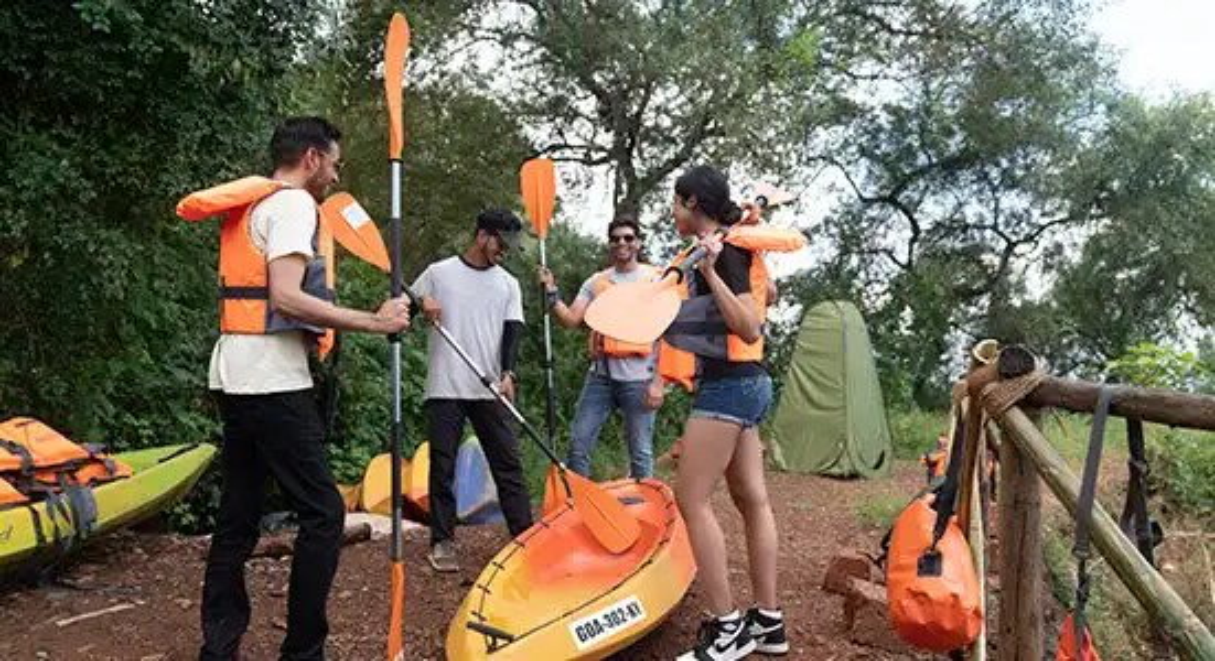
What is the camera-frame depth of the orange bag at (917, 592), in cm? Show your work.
Opposite edges: (927, 493), (940, 653)
Real span across the view ≈ 36.4 cm
Span in pixels = √((940 - 927)² + (653 - 493)²) = 161 px
Focal length ≈ 1050 px
Distance from the camera = focal length × real span / span in pixels = 1050 × 36.4 / 161 = 237.4 cm
